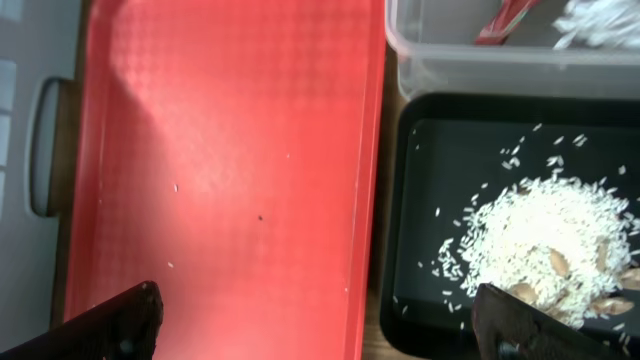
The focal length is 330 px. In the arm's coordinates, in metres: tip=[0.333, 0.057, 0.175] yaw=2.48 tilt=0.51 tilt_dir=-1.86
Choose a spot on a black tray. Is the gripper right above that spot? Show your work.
Black tray: pixel (461, 126)
Spot straight below the gripper: (360, 231)
Gap right in the picture ≈ 0.078 m
Gap up in the picture ≈ 0.084 m
Picture right, in the arm's axes = (cos(yaw), sin(yaw)) = (cos(2.48), sin(2.48)) = (-0.789, 0.614)
Picture up, in the arm's axes = (-sin(yaw), cos(yaw)) = (-0.614, -0.789)
Move = gap right × picture right + gap up × picture up = 0.078 × (-0.789, 0.614) + 0.084 × (-0.614, -0.789) = (-0.113, -0.018) m
Target = tip + move = (0.333, 0.057) + (-0.113, -0.018) = (0.220, 0.039) m
Distance to move = √((-0.113)² + (-0.018)²) = 0.114 m
Lined up (within 0.02 m)? 0.114 ≥ 0.02, so no
